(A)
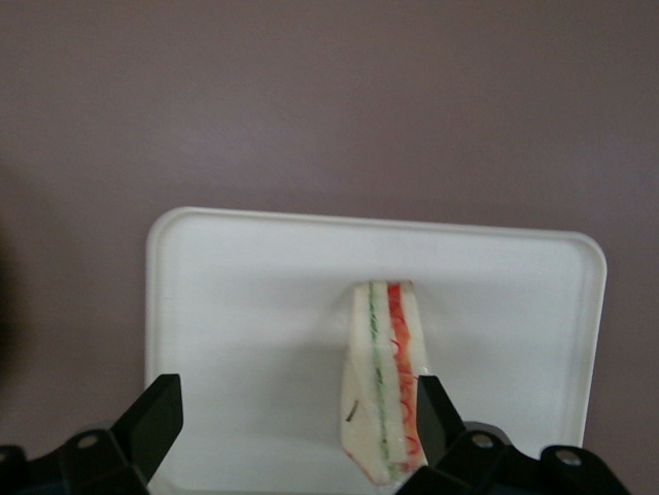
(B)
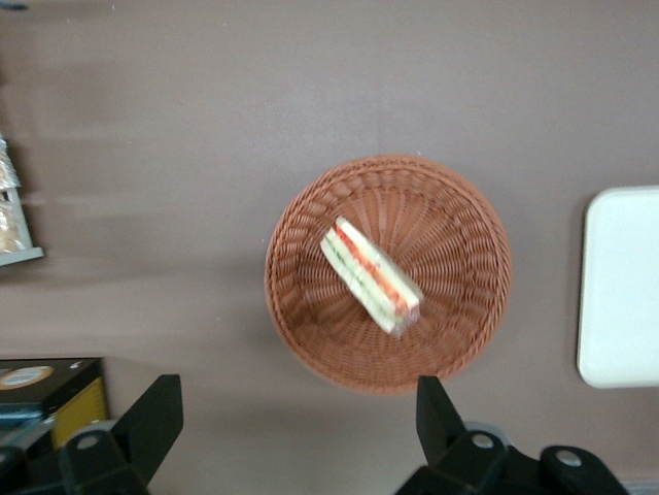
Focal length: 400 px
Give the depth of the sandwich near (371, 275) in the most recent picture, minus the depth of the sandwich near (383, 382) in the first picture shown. 5.2 inches
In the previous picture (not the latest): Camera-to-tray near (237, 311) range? About 13.0 inches
